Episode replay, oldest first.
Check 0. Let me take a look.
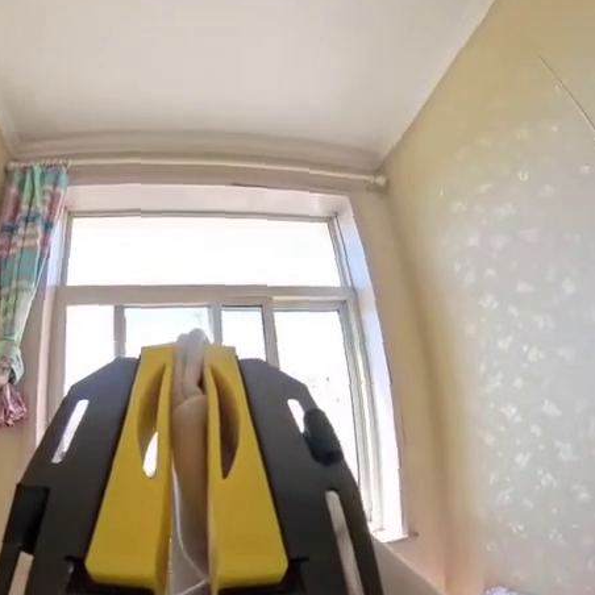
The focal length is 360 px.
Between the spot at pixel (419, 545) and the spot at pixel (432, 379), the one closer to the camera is the spot at pixel (419, 545).
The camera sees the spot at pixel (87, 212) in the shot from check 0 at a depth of 218 centimetres.
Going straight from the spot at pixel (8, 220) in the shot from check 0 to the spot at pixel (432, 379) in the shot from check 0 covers 270 centimetres.
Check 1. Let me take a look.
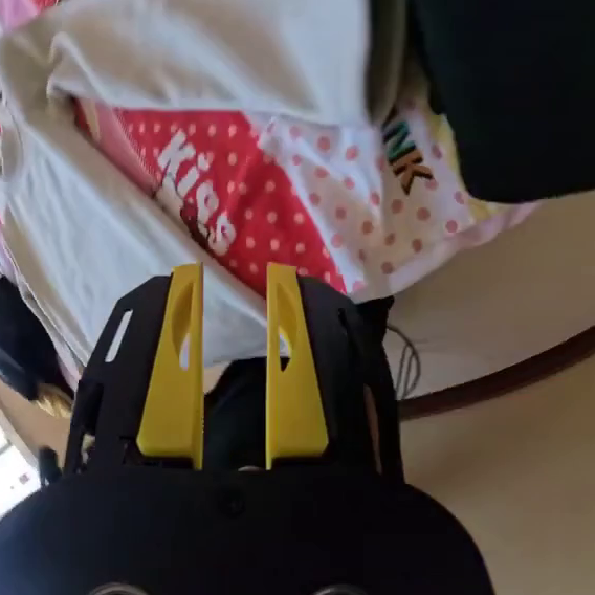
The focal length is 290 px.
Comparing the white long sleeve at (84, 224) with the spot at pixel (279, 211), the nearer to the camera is the spot at pixel (279, 211).
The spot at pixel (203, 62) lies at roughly 15 centimetres from the camera.
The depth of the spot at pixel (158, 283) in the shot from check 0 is 214 centimetres.
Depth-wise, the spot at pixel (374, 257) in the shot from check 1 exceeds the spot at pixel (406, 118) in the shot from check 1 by 4 centimetres.
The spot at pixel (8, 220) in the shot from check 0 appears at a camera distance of 168 centimetres.
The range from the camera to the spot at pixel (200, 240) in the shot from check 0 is 236 centimetres.
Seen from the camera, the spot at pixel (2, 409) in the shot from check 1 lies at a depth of 97 centimetres.
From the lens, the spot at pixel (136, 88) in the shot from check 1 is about 17 centimetres away.
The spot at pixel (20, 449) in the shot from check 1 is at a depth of 102 centimetres.
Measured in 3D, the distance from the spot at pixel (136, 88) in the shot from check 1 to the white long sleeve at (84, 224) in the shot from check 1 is 21 centimetres.
